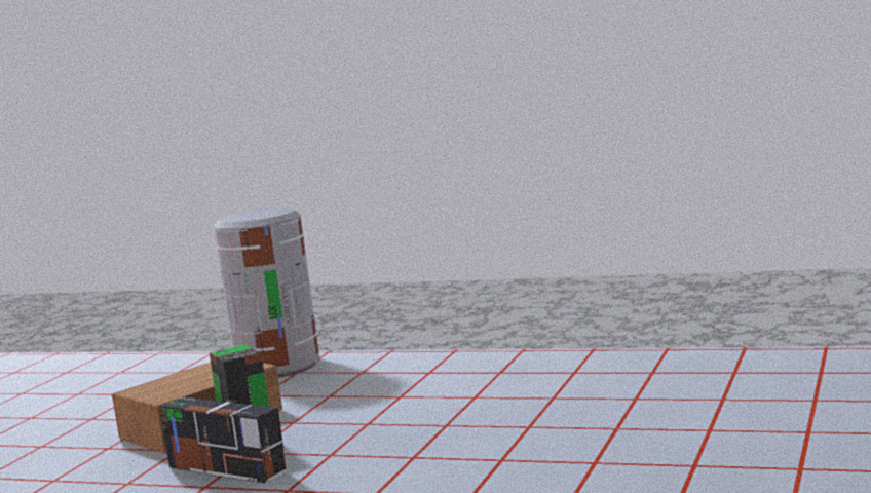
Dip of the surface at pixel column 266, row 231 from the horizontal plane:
90 deg
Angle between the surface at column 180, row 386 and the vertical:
90 deg
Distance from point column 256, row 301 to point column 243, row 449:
21.4 cm
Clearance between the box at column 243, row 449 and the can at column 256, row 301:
15.8 cm
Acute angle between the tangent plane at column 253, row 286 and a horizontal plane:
90 deg
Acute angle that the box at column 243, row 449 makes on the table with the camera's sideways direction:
34 deg
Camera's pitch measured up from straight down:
80 deg
